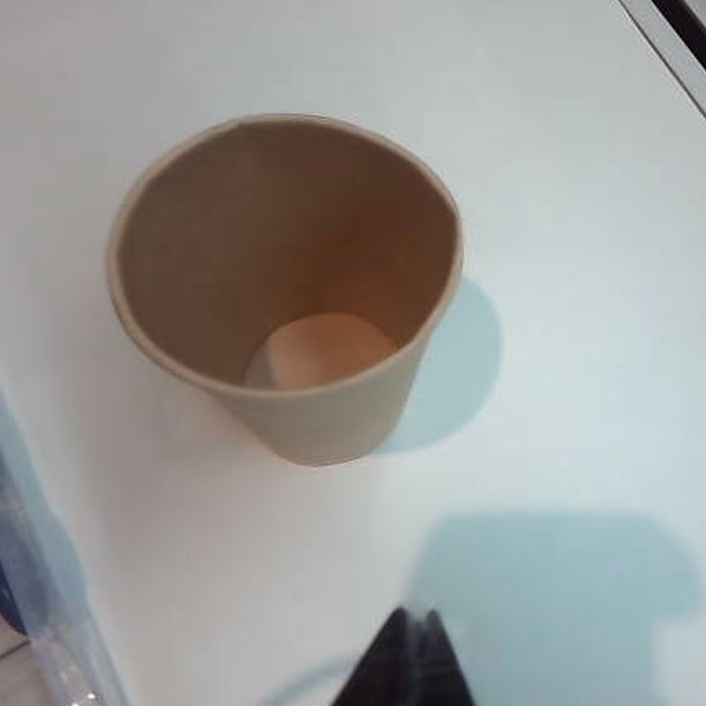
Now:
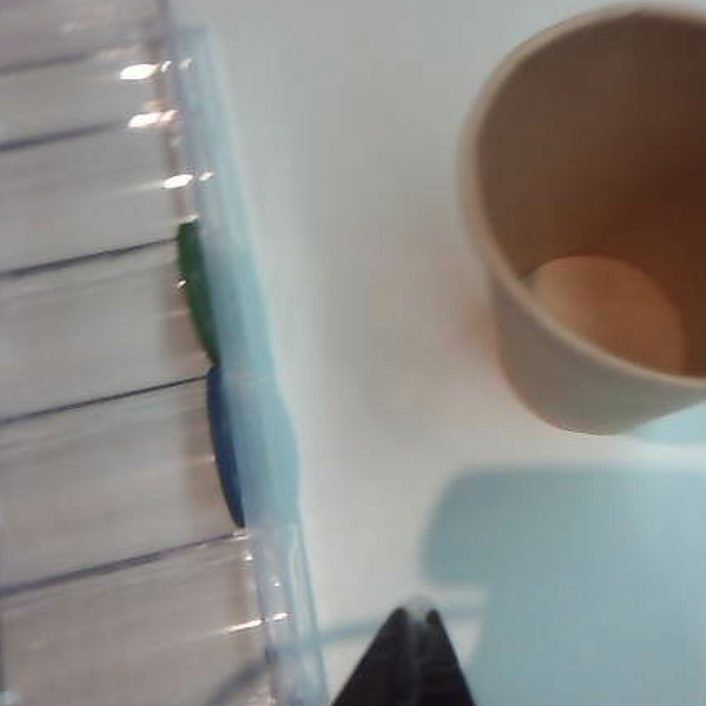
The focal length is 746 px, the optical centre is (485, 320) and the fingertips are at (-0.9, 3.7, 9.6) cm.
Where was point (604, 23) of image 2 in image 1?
[216, 138]
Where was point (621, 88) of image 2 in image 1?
[256, 182]
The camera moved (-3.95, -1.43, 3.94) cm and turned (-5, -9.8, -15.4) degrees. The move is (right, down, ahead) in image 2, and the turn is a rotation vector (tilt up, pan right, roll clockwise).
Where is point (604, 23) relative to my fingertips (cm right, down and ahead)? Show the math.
In image 1: (216, 138)
Lens distortion: small
Without the rotation = (216, 138) rotated by (5, 9.8, 15.4) degrees = (411, 29)
Parallax in x = 411 - 604 = -193 px
Pixels from centre = 411 - 485 = -74 px
Depth = (focal length * move right - pixels from centre * move ahead) / parallax = (746 * (-3.95) - (-74) * 3.94) / (-193) = (-2946.7 - (-291.56)) / (-193) = -2655.14 / (-193) = 13.8 cm
Right of the camera = (x - centre x) * depth / focal length = (604 - 485) * 13.8 / 746 = 2.2 cm
Down from the camera = (y - centre y) * depth / focal length = (23 - 320) * 13.8 / 746 = -5.5 cm
From the fingertips = (right, down, depth) - fingertips = (2.2, -5.5, 13.8) - (-0.9, 3.7, 9.6) = (3.1, -9.2, 4.2) cm
Between the fingers? no
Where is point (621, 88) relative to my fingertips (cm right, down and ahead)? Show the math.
In image 1: (256, 182)
Lens distortion: small
Without the rotation = (256, 182) rotated by (5, 9.8, 15.4) degrees = (437, 81)
Parallax in x = 437 - 621 = -184 px
Pixels from centre = 437 - 485 = -48 px
Depth = (focal length * move right - pixels from centre * move ahead) / parallax = (746 * (-3.95) - (-48) * 3.94) / (-184) = (-2946.7 - (-189.12)) / (-184) = -2757.58 / (-184) = 15.0 cm
Right of the camera = (x - centre x) * depth / focal length = (621 - 485) * 15.0 / 746 = 2.7 cm
Down from the camera = (y - centre y) * depth / focal length = (88 - 320) * 15.0 / 746 = -4.7 cm
From the fingertips = (right, down, depth) - fingertips = (2.7, -4.7, 15.0) - (-0.9, 3.7, 9.6) = (3.6, -8.4, 5.4) cm
Between the fingers? no
